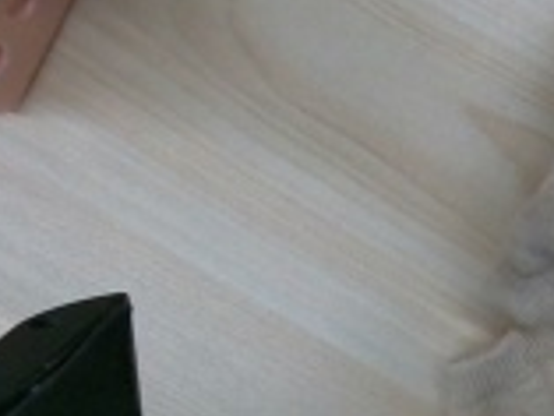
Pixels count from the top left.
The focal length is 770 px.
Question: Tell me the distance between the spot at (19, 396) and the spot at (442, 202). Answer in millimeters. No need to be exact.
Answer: 134 mm

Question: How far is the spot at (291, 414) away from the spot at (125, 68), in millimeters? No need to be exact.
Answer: 98 mm

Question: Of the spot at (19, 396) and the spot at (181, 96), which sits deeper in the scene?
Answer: the spot at (181, 96)

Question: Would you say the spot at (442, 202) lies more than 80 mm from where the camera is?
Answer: yes

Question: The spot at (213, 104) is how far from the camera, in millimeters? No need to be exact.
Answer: 203 mm

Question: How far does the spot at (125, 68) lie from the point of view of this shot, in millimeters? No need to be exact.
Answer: 208 mm

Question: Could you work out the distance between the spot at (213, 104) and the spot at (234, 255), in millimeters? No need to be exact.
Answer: 39 mm

